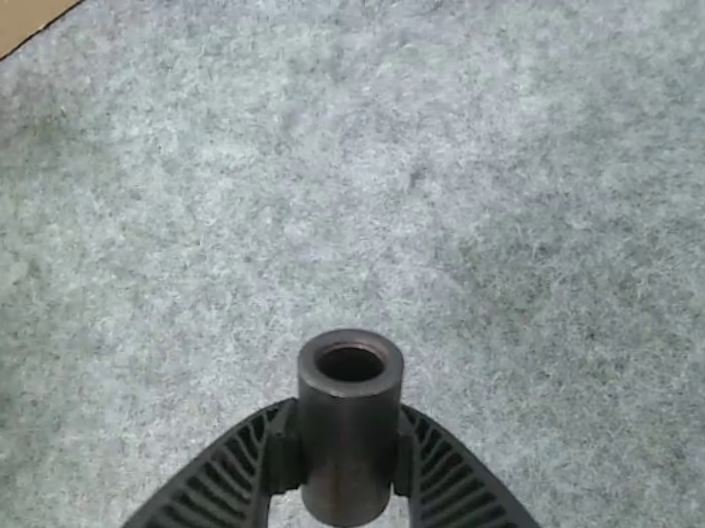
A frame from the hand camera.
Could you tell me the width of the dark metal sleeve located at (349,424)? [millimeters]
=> 20 mm
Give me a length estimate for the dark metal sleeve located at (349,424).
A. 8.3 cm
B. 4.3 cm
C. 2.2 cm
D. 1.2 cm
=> B. 4.3 cm
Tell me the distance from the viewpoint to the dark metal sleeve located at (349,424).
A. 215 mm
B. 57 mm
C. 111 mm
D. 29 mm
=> C. 111 mm
